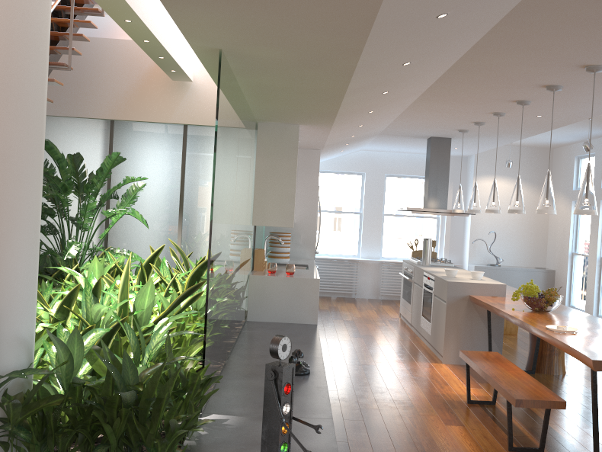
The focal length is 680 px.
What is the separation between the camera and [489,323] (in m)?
6.44

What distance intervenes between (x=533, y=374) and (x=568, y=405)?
1.04 metres

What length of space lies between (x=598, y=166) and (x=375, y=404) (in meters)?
5.87

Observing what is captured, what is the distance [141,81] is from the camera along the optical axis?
6.99 meters

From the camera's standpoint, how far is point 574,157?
1014 cm

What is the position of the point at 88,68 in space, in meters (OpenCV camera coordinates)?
(-2.17, -1.61, 6.99)

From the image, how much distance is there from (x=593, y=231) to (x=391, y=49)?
691 centimetres

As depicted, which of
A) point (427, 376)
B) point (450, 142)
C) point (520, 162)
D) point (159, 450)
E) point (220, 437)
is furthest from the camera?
point (520, 162)

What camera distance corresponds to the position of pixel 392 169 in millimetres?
11534

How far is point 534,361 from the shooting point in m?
6.45

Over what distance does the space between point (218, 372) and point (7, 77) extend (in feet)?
7.30

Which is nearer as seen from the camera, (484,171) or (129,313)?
(129,313)

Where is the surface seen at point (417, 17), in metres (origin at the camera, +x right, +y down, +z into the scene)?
(0.51, -0.92, 2.96)

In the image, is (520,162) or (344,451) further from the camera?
(520,162)

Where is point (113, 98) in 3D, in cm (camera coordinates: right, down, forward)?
(-192, -130, 700)

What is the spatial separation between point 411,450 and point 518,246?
750 centimetres

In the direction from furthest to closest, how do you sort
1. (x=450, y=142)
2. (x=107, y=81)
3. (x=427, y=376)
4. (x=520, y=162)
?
(x=520, y=162) → (x=450, y=142) → (x=107, y=81) → (x=427, y=376)

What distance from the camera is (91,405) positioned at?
283 cm

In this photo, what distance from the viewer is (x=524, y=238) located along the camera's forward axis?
11028 millimetres

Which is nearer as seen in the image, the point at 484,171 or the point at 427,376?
the point at 427,376

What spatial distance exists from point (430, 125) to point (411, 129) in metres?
0.55

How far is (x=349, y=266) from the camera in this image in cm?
1157

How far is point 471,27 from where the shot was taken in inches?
138
